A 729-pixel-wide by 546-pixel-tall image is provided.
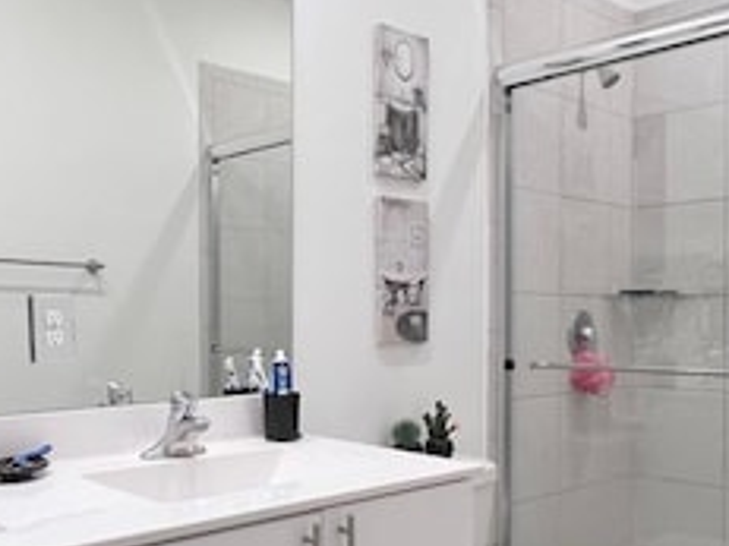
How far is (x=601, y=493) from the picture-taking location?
2.76 metres

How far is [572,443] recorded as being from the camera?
2686 mm

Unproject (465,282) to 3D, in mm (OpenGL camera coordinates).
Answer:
(271, -34, -2423)

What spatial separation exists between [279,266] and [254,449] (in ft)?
1.47

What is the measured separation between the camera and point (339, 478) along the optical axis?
146 cm

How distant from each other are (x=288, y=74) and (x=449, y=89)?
0.61 meters

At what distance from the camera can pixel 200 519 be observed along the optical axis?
1136 mm

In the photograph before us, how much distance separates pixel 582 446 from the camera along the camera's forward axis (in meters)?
2.71

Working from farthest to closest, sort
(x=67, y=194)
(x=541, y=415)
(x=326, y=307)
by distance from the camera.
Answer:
(x=541, y=415) → (x=326, y=307) → (x=67, y=194)

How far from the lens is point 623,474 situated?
2.80 metres

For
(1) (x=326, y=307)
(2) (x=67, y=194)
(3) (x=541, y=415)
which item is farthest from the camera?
(3) (x=541, y=415)

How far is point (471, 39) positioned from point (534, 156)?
0.41 metres

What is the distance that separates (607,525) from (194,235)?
5.77 feet

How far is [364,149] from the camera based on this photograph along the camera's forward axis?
213cm

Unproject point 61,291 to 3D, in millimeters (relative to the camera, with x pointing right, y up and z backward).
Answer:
(-613, -39, -1587)

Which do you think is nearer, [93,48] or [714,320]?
[93,48]

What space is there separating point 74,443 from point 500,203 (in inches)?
58.4

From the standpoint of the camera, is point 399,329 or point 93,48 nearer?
point 93,48

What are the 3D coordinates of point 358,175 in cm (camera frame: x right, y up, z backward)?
(-3, 24, -211)

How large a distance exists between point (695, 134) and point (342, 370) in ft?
4.83

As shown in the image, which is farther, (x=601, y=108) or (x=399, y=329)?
(x=601, y=108)

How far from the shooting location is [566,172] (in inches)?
107

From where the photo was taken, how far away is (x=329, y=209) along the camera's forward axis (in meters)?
2.04
